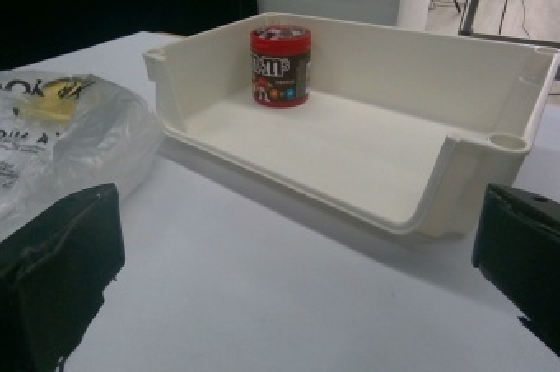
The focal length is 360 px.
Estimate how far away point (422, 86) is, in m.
0.35
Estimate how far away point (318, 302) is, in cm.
20.1
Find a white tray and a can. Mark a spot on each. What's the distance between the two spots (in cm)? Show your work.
White tray: pixel (410, 129), depth ≈ 34.6 cm
Can: pixel (280, 41), depth ≈ 35.2 cm
Offset across the image ≈ 15.3 cm
Depth offset = 35.2 - 34.6 = 0.6 cm
Total distance = sqrt(offset across the image^2 + depth offset^2) = sqrt(15.3^2 + 0.6^2) = 15.3 cm
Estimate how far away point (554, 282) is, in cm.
6.8
